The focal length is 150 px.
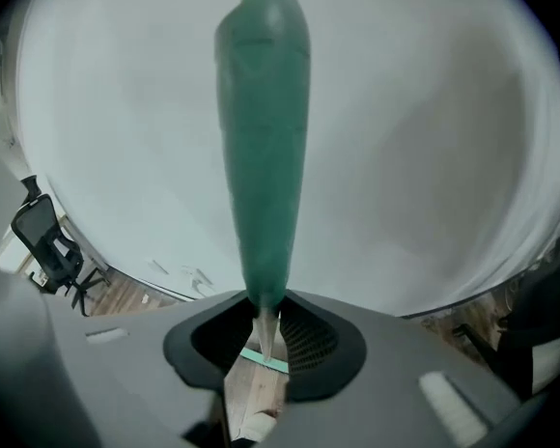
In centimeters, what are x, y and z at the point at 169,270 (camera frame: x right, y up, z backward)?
(-37.6, -16.2, -41.0)

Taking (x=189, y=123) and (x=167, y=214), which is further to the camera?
(x=167, y=214)

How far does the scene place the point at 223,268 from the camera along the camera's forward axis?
1.076 feet

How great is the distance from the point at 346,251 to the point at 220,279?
12.67 inches

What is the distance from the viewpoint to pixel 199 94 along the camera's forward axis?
116mm

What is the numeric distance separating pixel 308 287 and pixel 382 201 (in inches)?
9.53

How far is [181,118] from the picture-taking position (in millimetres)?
133

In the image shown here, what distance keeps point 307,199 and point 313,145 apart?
6.8 cm

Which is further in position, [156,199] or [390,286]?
[390,286]

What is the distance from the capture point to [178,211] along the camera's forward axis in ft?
0.761

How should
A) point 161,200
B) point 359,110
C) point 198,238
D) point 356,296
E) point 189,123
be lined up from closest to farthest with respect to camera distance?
point 359,110 → point 189,123 → point 161,200 → point 198,238 → point 356,296

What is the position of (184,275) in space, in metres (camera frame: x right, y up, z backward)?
(-0.306, -0.169, -0.404)

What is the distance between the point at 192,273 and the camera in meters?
0.382

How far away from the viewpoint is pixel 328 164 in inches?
6.15

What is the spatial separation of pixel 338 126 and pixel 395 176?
9.4cm

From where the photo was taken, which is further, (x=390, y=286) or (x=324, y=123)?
(x=390, y=286)

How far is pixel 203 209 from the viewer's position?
220 mm

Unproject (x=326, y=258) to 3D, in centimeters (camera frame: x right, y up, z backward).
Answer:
(8.4, -6.1, -25.3)

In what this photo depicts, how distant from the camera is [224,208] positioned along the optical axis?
0.213m

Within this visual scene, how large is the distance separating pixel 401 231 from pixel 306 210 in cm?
15.9

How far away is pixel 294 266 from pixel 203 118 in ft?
0.925

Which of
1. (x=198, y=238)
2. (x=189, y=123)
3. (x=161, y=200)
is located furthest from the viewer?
(x=198, y=238)

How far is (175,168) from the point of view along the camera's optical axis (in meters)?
0.178
